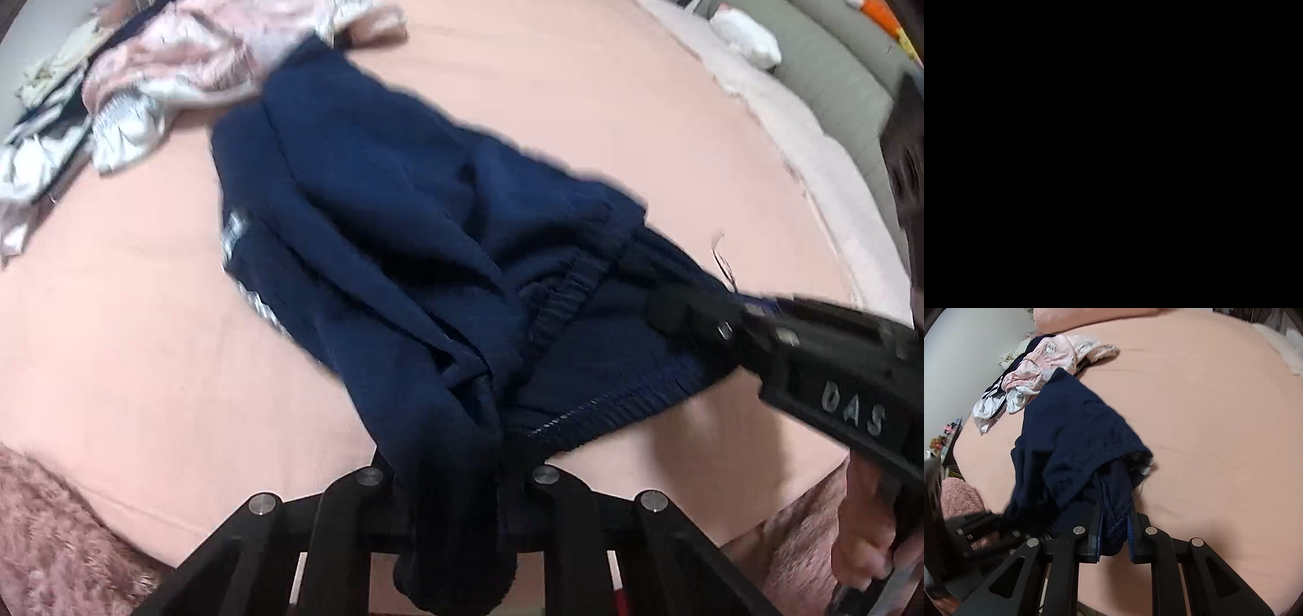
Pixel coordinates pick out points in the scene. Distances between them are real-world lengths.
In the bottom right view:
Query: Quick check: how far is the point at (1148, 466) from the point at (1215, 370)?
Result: 235 mm
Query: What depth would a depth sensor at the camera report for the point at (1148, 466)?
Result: 147 mm
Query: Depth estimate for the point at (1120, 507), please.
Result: 103 mm
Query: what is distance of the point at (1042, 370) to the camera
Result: 256 mm
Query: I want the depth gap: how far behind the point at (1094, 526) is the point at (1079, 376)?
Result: 205 mm
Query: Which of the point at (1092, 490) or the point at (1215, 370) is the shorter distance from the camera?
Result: the point at (1092, 490)
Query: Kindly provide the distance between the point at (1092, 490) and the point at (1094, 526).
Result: 37 mm
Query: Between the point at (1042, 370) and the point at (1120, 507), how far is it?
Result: 317 mm
